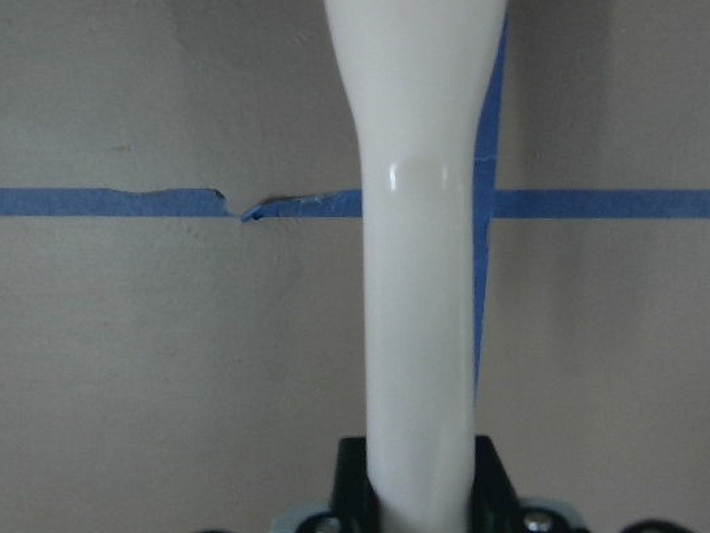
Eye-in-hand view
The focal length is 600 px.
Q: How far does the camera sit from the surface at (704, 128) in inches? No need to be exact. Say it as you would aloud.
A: Seven inches
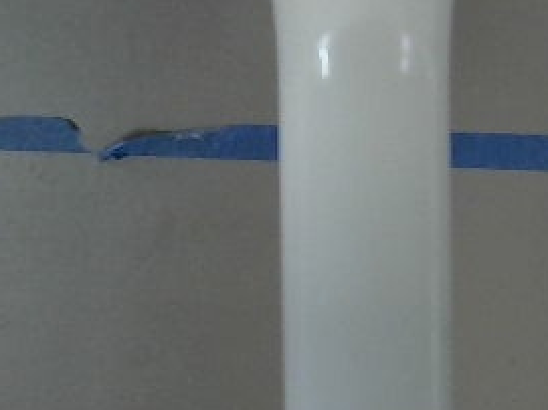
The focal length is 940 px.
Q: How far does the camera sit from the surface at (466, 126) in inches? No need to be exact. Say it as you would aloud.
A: Nine inches
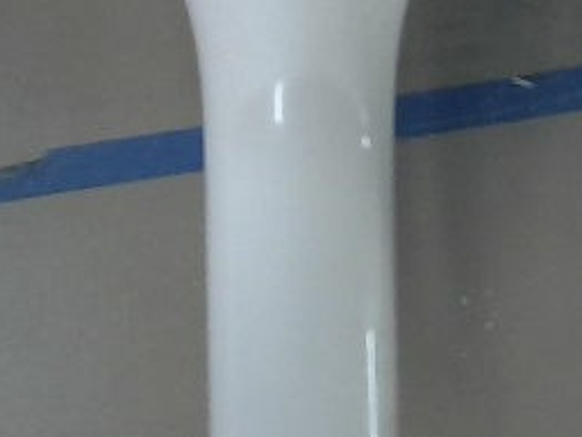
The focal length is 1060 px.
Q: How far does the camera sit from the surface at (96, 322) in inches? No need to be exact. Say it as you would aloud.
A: Nine inches
